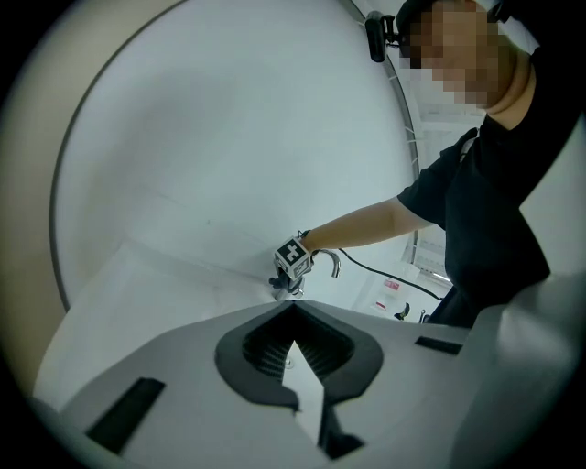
Depth to the spot at [407, 146], please. Measure in centimeters.

133.2

How far does the camera sit from the spot at [380, 298], in centimeters?

104.8

Along the viewing direction, how far away is the spot at [385, 258], in centimeters?

113.1

In the actual world, the spot at [198, 277] is how far from the spot at [328, 177], in centimeters?

65.5

